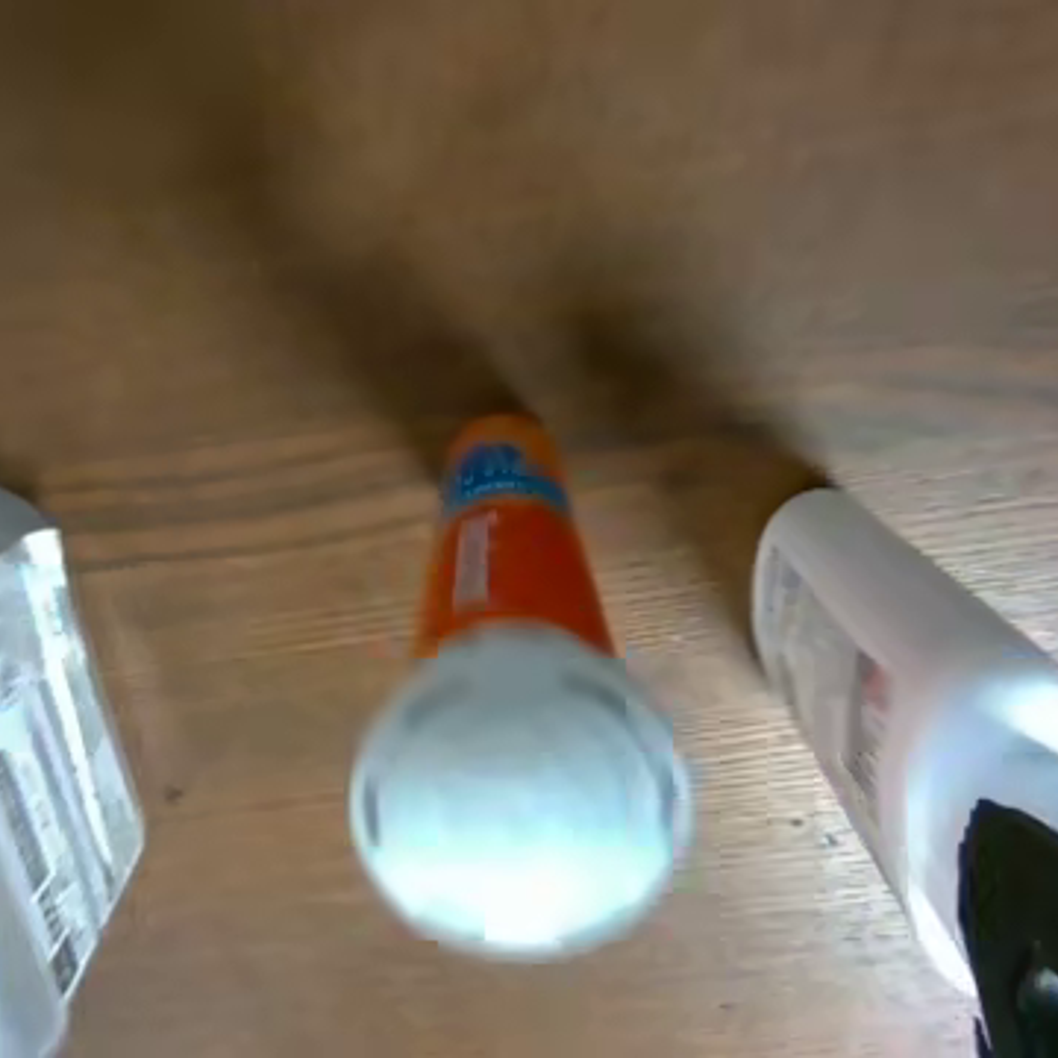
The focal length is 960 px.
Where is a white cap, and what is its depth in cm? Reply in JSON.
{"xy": [518, 794], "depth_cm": 10.3}
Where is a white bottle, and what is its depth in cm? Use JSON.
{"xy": [944, 718], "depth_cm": 13.8}
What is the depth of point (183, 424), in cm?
22.9
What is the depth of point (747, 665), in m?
0.24
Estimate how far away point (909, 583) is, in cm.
16.5
